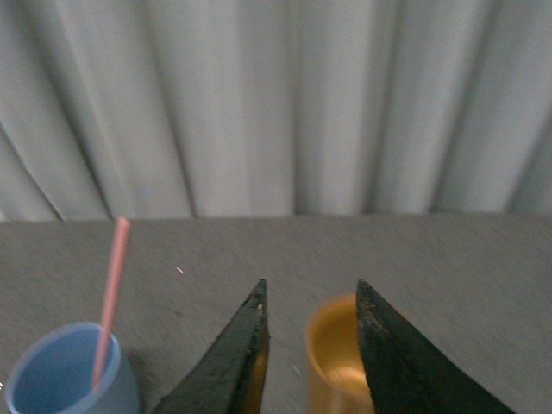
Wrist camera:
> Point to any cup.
(73, 371)
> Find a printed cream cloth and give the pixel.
not in this picture
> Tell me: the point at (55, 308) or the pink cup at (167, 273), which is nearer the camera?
no pink cup in view
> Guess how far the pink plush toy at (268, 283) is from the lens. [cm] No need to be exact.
can't see any pink plush toy
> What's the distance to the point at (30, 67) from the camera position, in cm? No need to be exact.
43 cm
